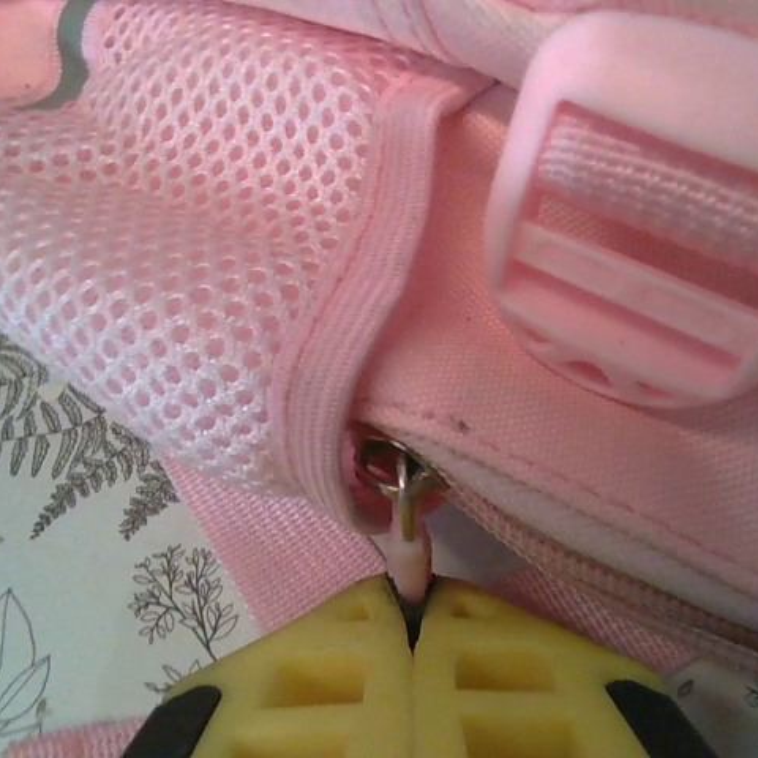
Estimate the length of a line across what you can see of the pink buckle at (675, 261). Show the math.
Real span ~ 3.7 cm
Endpoints: (629, 402), (750, 41)
Span in the image = sqrt((750 - 629)**2 + (402 - 41)**2) = 381 px
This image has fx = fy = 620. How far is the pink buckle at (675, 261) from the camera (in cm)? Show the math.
Distance from the camera = focal length * real span / span in the image = 620 * 3.7 / 381 = 6.0 cm
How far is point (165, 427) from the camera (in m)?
0.075
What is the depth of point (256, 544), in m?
0.115
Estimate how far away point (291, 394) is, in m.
0.069
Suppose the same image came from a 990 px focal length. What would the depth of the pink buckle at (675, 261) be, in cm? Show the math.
Distance from the camera = focal length * real span / span in the image = 990 * 3.7 / 381 = 9.6 cm
